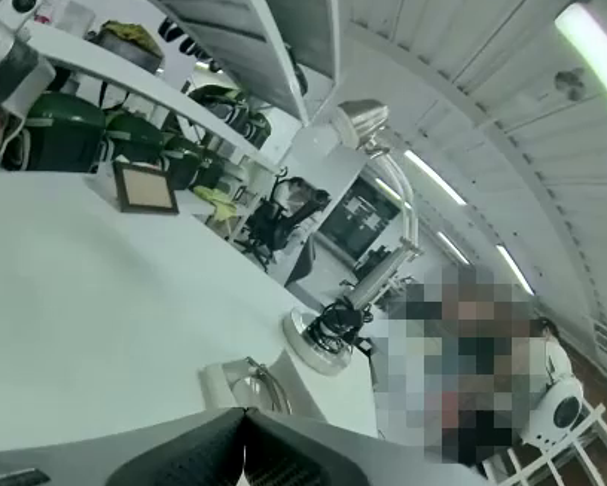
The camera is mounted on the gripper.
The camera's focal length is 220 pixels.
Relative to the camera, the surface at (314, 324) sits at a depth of 38.5 cm.
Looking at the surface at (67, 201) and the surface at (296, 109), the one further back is the surface at (296, 109).
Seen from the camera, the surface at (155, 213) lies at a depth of 42.6 cm.
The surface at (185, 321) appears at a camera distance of 24.0 cm.
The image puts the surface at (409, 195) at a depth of 33.2 cm.
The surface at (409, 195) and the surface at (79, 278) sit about 44.5 cm from each other.
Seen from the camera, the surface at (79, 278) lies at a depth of 17.4 cm.
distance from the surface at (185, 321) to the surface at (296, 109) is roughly 155.4 cm
